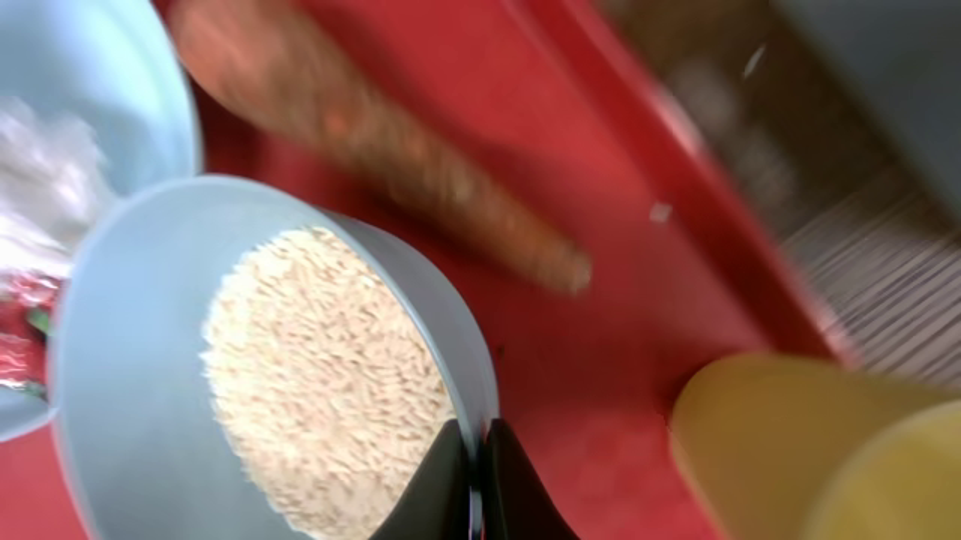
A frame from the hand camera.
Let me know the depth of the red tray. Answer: 167 mm
